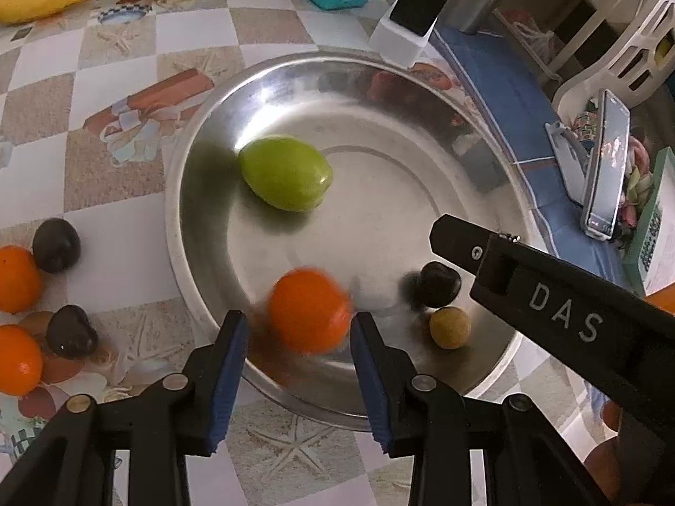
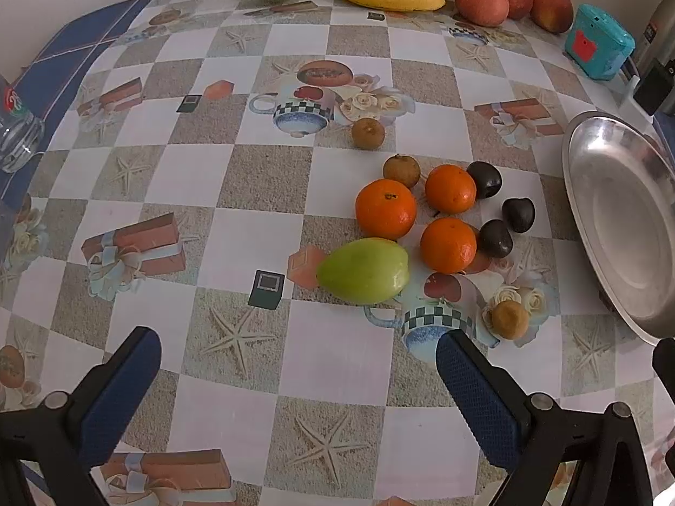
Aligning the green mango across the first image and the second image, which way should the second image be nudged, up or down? up
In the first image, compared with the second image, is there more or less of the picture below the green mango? more
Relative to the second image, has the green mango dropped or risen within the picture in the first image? risen
